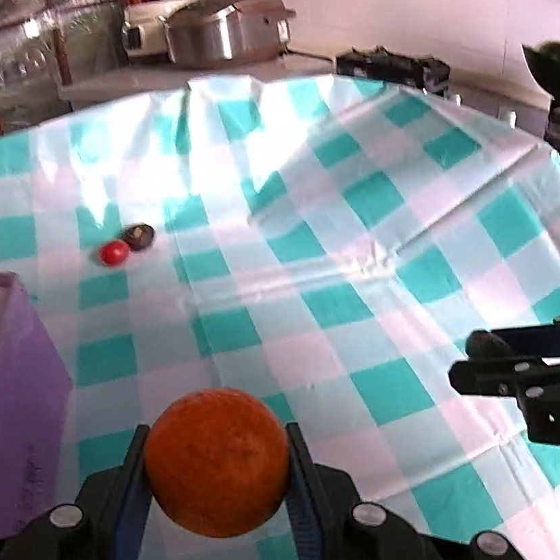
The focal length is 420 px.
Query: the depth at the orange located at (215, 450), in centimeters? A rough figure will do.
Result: The camera is 9 centimeters from the orange located at (215, 450).
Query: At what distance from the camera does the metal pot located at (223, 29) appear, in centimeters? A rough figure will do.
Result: About 83 centimeters from the camera.
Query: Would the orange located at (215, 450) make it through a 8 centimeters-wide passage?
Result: Yes.
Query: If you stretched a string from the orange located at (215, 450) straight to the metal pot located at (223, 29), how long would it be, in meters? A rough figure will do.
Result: Around 1.07 meters.
